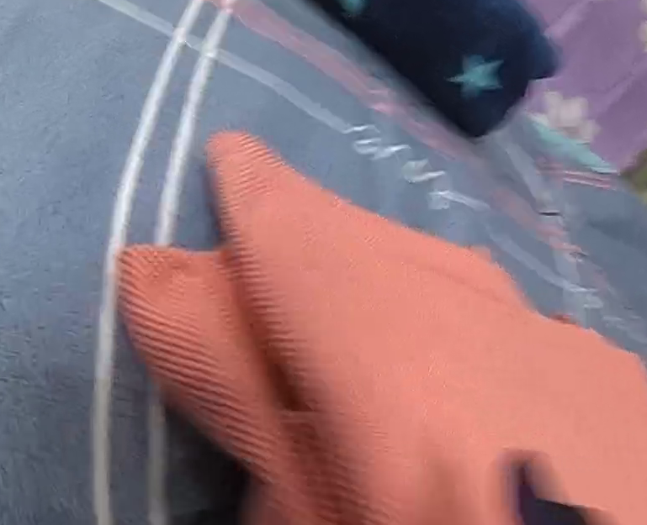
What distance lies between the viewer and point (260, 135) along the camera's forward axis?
18.0 cm

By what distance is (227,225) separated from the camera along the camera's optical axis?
0.137 meters

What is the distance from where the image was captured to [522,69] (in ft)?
0.925

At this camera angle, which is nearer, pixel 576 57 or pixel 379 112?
pixel 379 112

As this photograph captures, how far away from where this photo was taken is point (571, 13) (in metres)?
0.928

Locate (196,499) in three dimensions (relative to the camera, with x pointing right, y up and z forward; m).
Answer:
(-0.029, -0.050, 0.102)

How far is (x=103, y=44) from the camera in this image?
5.86 inches

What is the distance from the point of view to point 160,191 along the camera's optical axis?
0.139 metres

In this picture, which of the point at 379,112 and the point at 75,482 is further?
the point at 379,112

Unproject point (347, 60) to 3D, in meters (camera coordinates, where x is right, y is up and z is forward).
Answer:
(0.010, 0.109, 0.263)

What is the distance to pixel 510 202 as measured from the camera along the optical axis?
1.080 feet

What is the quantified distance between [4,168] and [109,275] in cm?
4.0

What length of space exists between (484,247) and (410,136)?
7.0 cm

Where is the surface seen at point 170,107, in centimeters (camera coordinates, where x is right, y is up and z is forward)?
(-5.0, 5.0, 15.7)

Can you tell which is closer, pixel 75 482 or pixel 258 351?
pixel 75 482

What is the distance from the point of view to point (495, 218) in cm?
29.3

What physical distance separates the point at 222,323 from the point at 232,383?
16mm

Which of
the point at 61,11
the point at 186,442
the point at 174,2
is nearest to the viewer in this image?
the point at 186,442

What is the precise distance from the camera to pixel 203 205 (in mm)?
147

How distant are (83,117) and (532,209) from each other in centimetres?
31.9

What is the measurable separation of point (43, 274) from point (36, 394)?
0.090ft

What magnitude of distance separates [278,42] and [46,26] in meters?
0.112

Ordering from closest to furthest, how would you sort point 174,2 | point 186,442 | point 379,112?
point 186,442, point 174,2, point 379,112
